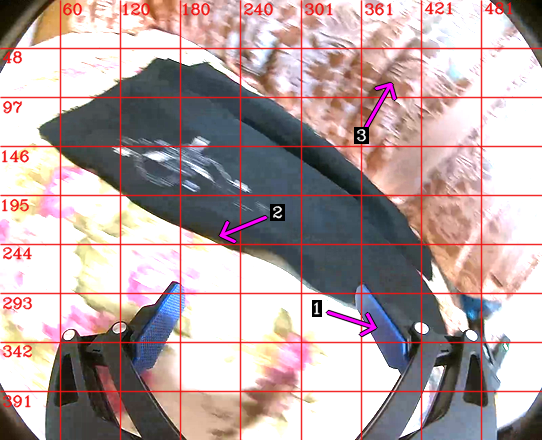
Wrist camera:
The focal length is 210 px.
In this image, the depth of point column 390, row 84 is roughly 13.7 inches.
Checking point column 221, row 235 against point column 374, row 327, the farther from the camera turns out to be point column 221, row 235.
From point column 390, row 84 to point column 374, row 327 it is 20.4 inches.
